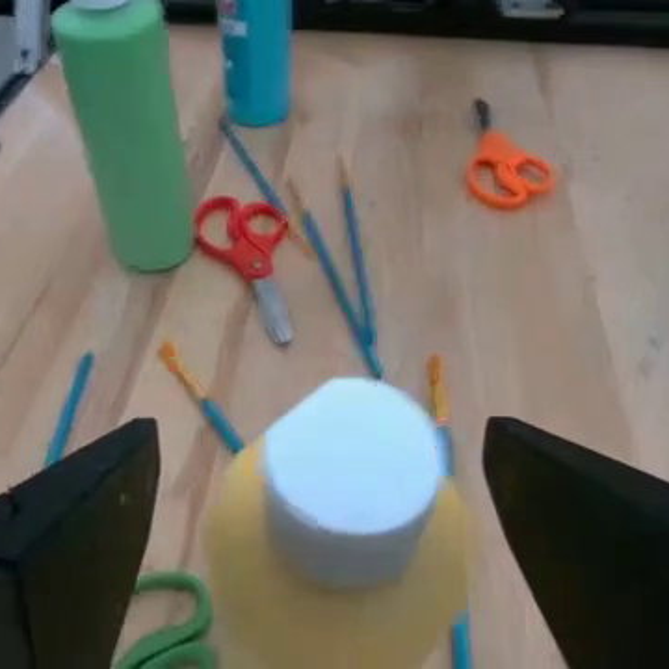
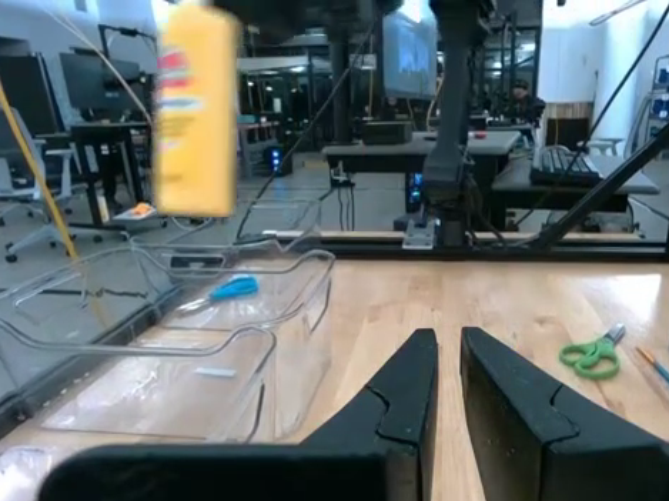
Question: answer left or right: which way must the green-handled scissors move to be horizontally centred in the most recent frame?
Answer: left

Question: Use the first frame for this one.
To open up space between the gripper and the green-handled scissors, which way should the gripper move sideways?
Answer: right

